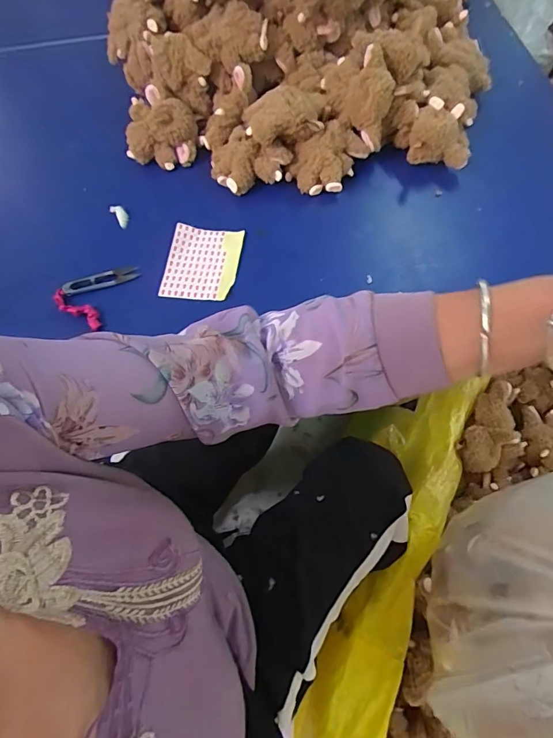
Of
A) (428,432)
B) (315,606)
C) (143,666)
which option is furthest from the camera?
(428,432)

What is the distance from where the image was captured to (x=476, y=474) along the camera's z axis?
0.743 metres

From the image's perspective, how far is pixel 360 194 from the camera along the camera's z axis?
0.635m

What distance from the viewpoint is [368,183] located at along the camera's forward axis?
0.647 metres

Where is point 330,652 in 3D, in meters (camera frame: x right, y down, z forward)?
(0.074, 0.387, 0.587)

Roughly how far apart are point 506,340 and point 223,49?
634mm

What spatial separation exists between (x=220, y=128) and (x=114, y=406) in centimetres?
54.9

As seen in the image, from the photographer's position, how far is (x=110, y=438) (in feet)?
0.861

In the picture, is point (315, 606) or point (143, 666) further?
point (315, 606)

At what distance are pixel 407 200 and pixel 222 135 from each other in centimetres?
29.8

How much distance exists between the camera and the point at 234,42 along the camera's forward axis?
24.82 inches

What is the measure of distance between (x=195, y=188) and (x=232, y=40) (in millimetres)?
217

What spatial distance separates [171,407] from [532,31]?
139.4 cm

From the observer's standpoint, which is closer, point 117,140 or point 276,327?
point 276,327

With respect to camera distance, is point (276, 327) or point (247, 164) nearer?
point (276, 327)

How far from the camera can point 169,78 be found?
25.70 inches

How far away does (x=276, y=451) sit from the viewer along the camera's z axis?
99.1 cm

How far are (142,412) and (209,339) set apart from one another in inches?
2.87

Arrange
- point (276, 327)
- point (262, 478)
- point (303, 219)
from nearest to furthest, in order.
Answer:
1. point (276, 327)
2. point (303, 219)
3. point (262, 478)

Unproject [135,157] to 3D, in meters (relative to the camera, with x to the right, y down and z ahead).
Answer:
(-0.220, -0.330, 0.672)

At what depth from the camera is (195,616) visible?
309mm

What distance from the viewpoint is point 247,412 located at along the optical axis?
0.316 m

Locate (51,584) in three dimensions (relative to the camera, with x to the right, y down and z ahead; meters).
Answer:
(-0.115, 0.110, 0.220)
